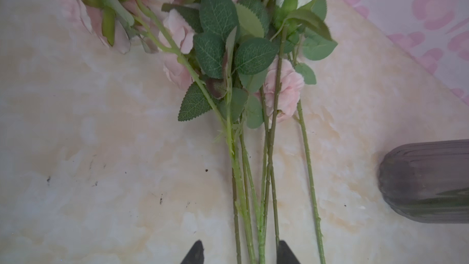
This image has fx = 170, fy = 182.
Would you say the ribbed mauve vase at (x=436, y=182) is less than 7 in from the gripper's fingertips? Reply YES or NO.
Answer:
NO.
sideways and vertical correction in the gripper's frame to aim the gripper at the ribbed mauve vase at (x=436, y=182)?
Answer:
9.1 in right and 1.2 in down.
